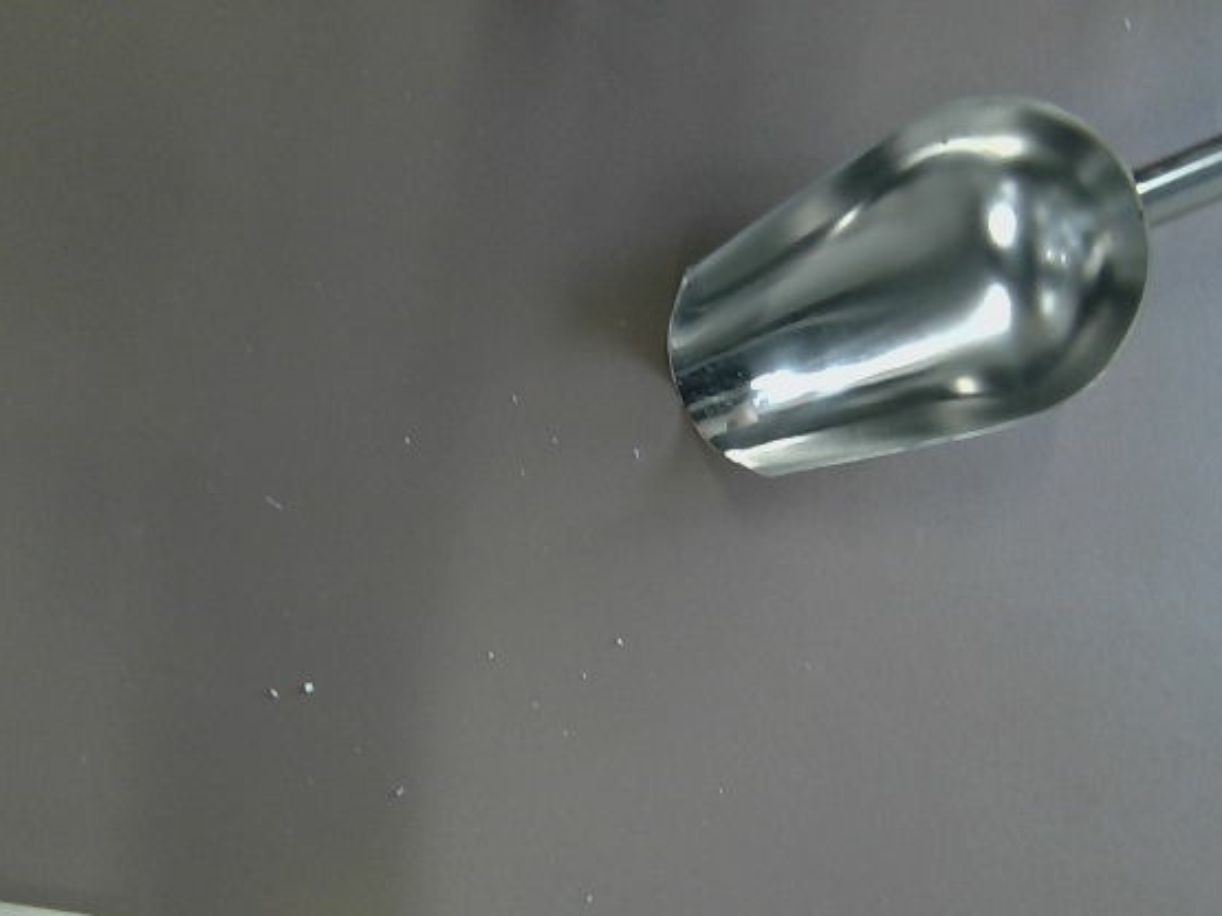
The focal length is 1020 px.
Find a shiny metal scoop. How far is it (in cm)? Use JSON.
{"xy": [908, 285], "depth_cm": 32.6}
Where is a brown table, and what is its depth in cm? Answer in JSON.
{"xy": [626, 725], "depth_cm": 34.4}
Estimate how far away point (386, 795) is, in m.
0.337
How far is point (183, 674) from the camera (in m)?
0.330
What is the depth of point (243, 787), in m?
0.333
